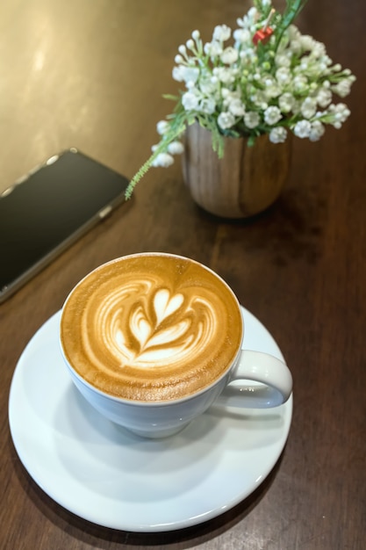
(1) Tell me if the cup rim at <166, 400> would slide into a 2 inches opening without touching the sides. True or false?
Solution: False
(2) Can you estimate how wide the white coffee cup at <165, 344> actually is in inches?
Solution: Around 3.8 inches
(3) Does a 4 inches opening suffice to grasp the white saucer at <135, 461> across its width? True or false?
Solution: False
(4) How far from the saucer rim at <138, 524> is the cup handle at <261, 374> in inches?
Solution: Around 3.9 inches
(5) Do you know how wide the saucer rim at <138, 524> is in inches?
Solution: Around 5.3 inches
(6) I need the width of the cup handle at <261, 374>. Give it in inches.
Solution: Around 1.2 inches
